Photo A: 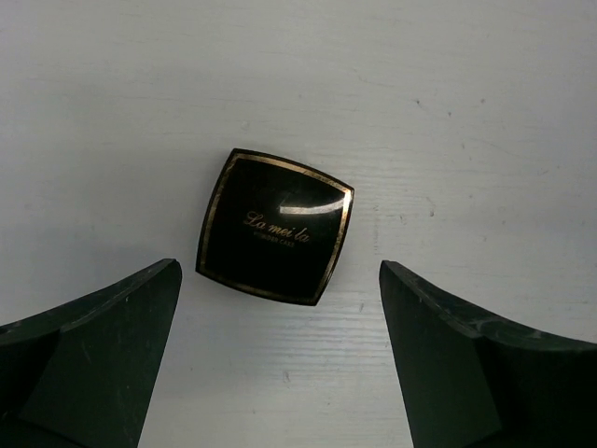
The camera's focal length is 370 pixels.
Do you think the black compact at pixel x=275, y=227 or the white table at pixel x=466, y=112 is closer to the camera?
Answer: the black compact
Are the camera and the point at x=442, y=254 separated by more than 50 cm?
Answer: no
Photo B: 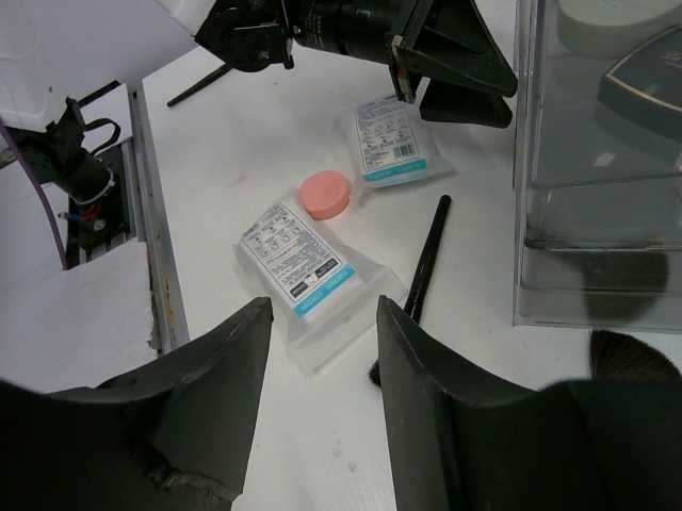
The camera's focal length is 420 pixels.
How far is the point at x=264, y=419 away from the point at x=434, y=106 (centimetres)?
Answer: about 30 cm
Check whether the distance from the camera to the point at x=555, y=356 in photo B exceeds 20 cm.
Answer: yes
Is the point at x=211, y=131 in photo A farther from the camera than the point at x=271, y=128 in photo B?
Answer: no
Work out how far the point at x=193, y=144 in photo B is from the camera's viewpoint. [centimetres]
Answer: about 60 cm
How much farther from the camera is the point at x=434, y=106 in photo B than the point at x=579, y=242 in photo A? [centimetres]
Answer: 14 cm
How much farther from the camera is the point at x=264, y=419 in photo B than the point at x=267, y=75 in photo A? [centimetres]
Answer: 16 cm
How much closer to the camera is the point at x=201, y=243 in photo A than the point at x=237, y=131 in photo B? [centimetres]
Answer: 41 cm
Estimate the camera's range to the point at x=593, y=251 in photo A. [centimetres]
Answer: about 21 cm
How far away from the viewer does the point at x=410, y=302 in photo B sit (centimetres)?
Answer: about 35 cm
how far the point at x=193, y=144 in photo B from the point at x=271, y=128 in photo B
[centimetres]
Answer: about 13 cm
